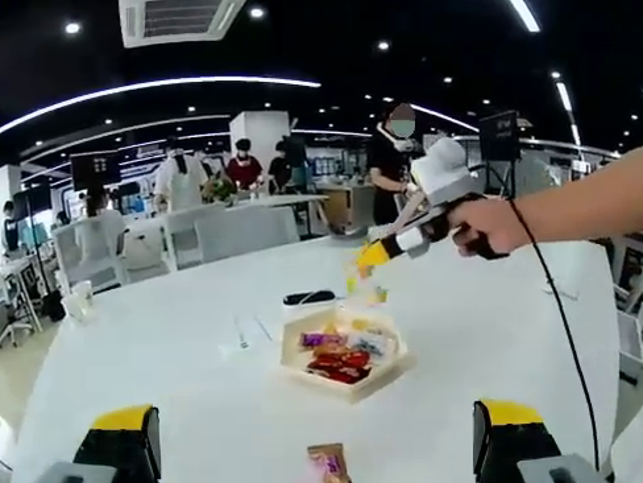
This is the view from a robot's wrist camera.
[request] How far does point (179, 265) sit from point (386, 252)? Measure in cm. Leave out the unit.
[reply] 175.3
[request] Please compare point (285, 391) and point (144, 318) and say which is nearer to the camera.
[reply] point (285, 391)
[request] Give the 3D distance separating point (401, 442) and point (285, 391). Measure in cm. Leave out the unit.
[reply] 18.2
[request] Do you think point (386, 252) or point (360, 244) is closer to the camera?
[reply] point (386, 252)
